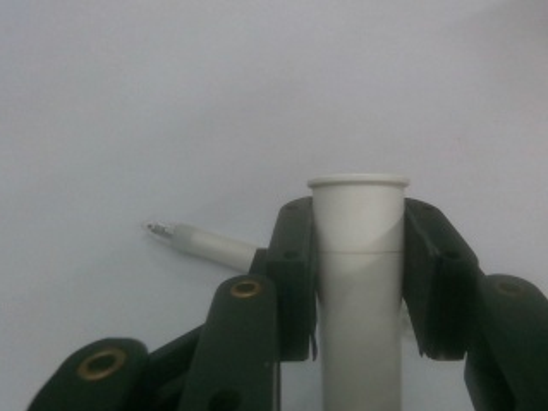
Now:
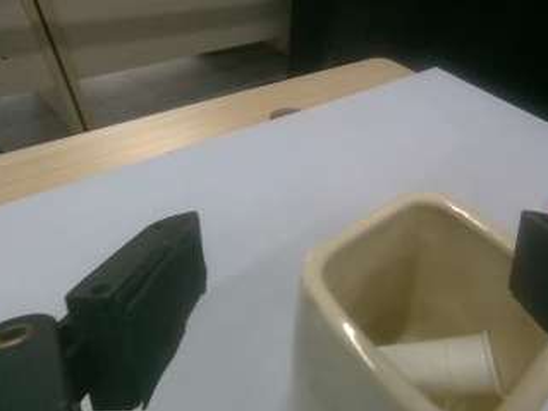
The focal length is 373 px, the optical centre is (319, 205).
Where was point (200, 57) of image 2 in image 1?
out of view
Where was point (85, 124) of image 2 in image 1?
out of view
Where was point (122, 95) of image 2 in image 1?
out of view
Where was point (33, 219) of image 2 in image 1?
out of view
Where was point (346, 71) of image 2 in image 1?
out of view
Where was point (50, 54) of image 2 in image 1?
out of view
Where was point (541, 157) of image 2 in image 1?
out of view
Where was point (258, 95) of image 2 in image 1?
out of view
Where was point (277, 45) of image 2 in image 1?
out of view
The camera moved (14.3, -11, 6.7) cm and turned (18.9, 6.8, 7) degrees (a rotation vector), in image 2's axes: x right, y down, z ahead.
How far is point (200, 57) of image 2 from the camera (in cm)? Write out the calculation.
Same point in image 1: out of view, so can't triangulate
Estimated depth ≈ 196.5 cm
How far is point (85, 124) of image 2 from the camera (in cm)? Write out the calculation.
Same point in image 1: out of view, so can't triangulate
Estimated depth ≈ 131.2 cm
